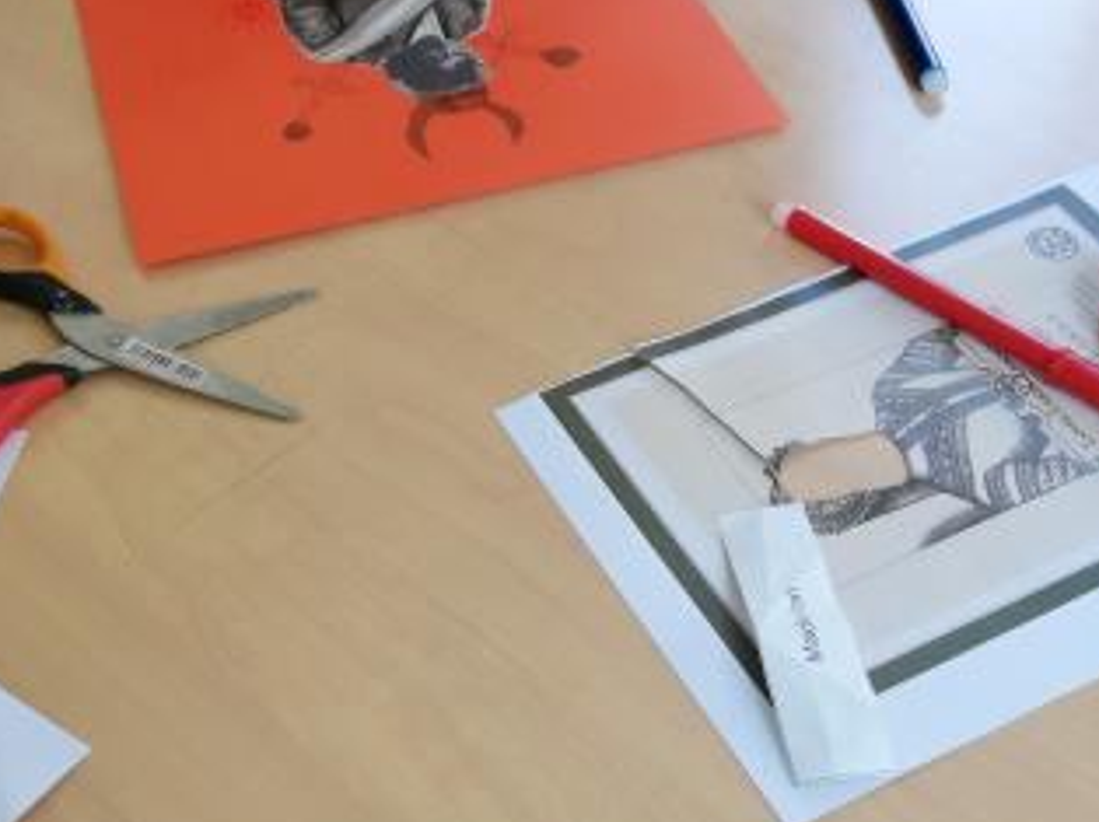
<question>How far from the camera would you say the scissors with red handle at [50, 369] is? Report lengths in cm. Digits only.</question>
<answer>65.3</answer>
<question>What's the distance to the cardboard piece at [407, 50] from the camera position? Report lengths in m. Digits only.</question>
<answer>0.765</answer>
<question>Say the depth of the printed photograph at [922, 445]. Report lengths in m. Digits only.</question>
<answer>0.634</answer>
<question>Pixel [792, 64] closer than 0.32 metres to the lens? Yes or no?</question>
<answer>No</answer>
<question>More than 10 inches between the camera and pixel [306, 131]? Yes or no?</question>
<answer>Yes</answer>
